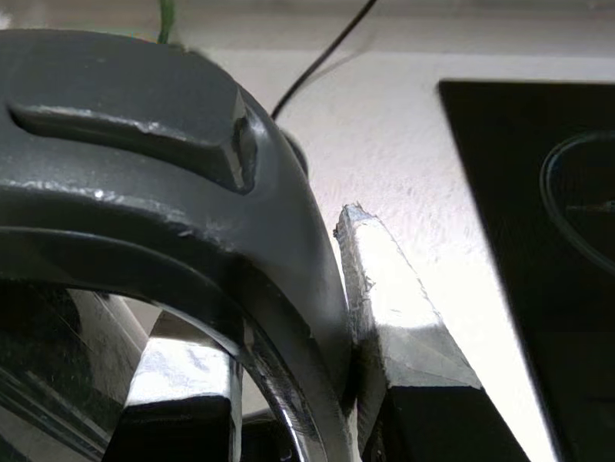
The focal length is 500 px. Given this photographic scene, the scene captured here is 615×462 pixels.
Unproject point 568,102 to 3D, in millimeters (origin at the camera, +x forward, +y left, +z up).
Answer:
(610, -292, 145)

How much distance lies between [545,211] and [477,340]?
167 mm

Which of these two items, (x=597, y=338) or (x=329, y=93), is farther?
(x=329, y=93)

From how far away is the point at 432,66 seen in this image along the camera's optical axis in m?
0.600

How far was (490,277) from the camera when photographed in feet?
1.457

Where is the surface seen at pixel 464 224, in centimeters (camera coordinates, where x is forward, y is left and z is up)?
(48.2, -14.3, 0.5)

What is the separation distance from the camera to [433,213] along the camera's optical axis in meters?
0.490

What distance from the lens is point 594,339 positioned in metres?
0.411

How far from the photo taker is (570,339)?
0.409 meters

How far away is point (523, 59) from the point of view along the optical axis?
61.4 centimetres

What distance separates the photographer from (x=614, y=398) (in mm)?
380

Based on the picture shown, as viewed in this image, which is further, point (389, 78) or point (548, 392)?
point (389, 78)

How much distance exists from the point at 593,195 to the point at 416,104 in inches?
7.82

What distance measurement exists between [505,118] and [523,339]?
0.276m

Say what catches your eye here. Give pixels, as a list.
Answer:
- kettle (41, 162)

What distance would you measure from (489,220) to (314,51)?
0.255 m

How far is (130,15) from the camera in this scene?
0.491 m

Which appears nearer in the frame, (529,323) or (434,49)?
(529,323)
